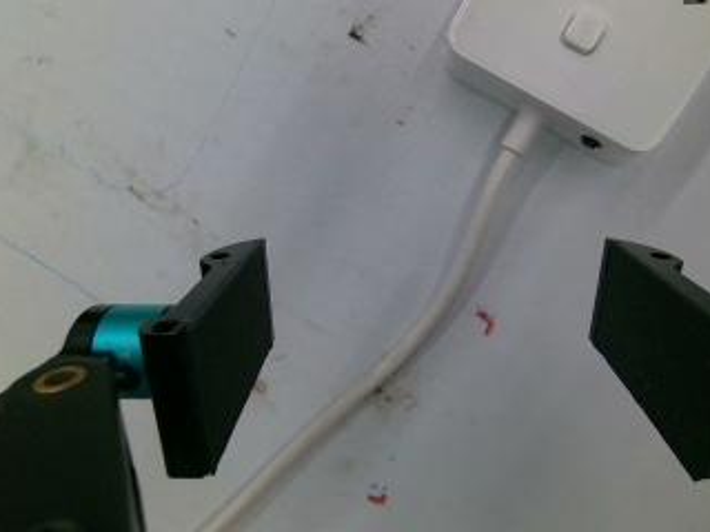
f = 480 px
Distance, pixel 380,176 to pixel 376,408, in centimetres? No need to be exact.
Answer:
10
Distance, pixel 644,428 to pixel 688,267, in centimetres? No need to be exact.
Answer:
7
Distance, pixel 655,267 to pixel 595,105, in centimetres? No need to be exact.
Answer:
10
